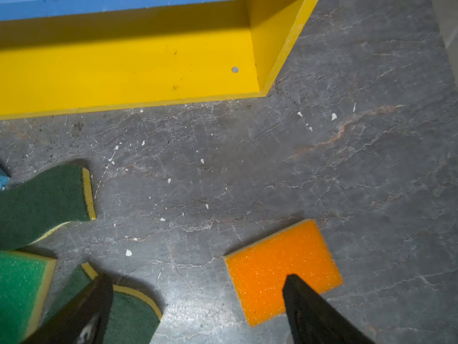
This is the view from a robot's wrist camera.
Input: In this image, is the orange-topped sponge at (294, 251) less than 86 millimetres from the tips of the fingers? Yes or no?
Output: No
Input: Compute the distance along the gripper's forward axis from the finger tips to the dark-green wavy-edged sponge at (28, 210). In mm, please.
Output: 120
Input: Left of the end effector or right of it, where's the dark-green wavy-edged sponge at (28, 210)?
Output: left
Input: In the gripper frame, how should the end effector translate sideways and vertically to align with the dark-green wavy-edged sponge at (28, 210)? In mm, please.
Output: 204 to the left; 51 down
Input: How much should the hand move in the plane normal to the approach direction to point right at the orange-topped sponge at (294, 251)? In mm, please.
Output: 105 to the right; 86 down
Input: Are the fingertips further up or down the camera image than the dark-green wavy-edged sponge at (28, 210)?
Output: Down
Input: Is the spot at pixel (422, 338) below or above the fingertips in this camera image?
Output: Below
